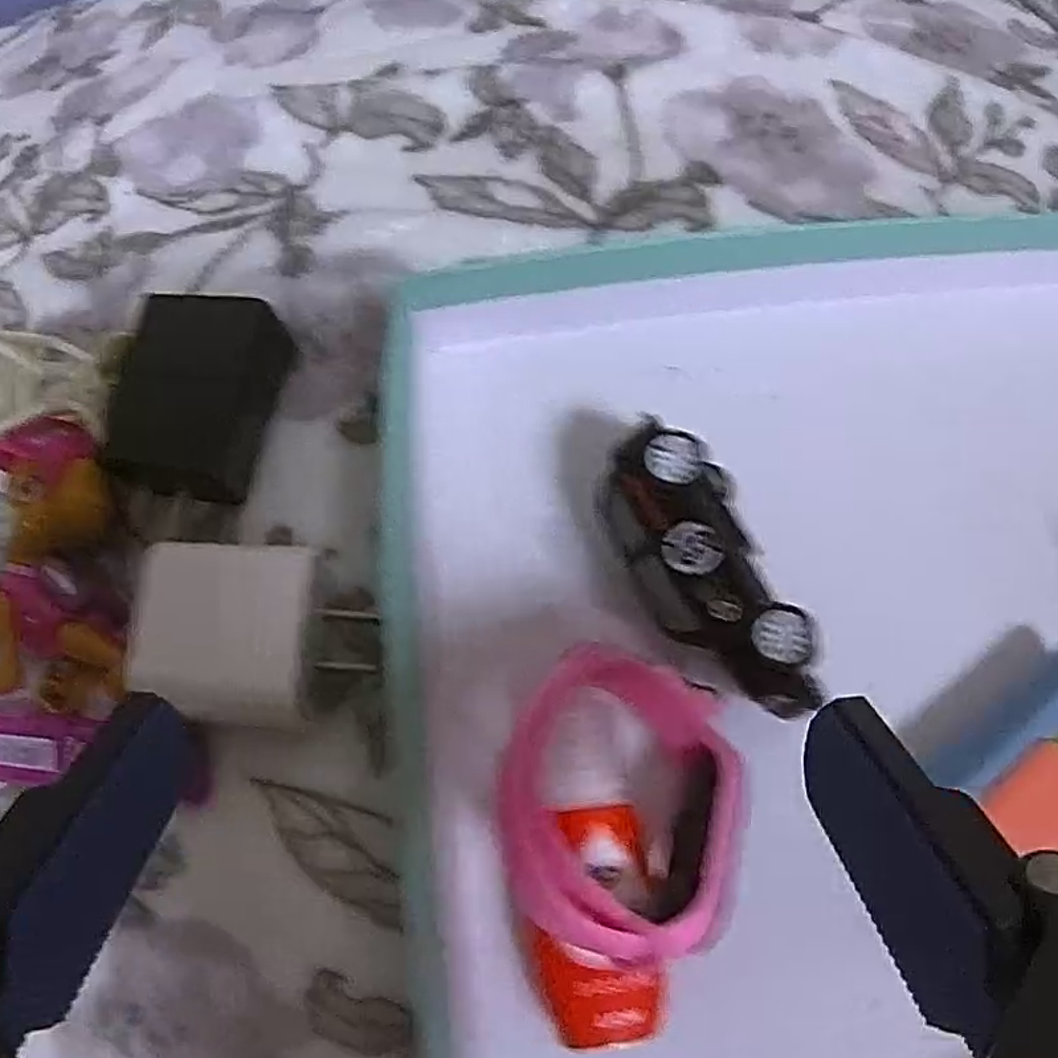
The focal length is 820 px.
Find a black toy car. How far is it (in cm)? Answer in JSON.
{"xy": [668, 514], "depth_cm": 16.5}
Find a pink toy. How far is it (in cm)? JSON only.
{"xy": [550, 883], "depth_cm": 13.0}
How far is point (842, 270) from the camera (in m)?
0.21
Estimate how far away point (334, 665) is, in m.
0.19
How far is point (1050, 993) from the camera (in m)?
0.05
